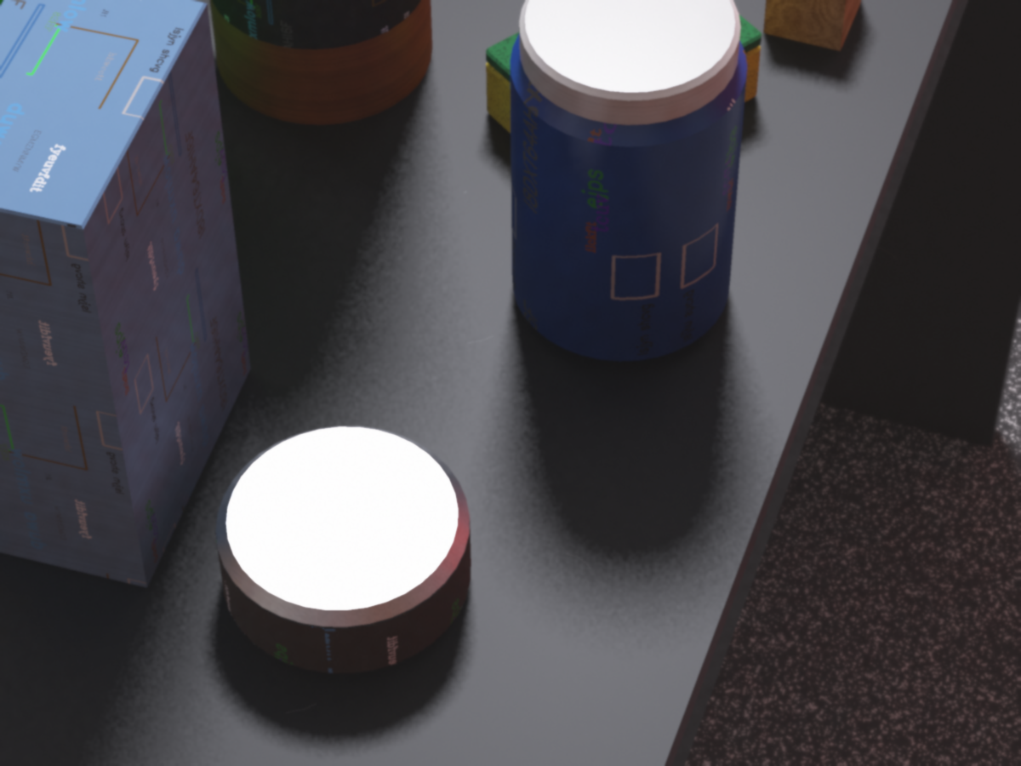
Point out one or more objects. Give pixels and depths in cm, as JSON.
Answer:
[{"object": "can", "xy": [345, 550], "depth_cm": 90.9}]

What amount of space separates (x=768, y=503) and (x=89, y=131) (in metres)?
0.282

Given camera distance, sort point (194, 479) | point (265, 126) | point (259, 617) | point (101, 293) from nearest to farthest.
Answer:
point (101, 293), point (259, 617), point (194, 479), point (265, 126)

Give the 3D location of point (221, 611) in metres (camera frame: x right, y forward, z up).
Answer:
(-0.098, 0.936, -0.078)

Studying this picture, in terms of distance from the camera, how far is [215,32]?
109.3 centimetres

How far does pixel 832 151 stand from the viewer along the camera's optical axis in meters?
1.079

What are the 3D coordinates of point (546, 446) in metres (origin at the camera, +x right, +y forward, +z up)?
(0.013, 0.983, -0.023)

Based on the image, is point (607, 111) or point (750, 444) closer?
point (607, 111)

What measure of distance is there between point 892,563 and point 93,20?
1.220 m

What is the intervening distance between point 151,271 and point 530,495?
0.170 m

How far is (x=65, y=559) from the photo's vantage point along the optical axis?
0.944m

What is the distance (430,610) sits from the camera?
90.7cm

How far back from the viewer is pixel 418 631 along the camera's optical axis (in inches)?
35.81

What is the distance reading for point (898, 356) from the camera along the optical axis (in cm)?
202.3

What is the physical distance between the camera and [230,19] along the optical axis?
1.069 m

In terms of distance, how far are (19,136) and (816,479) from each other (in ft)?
4.181

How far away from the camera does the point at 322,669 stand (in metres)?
0.912

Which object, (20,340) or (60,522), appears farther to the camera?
(60,522)
